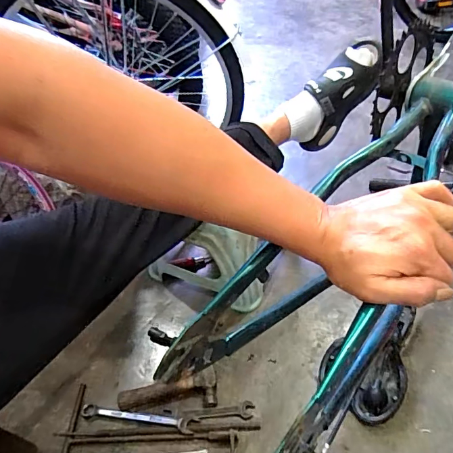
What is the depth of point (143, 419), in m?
0.71
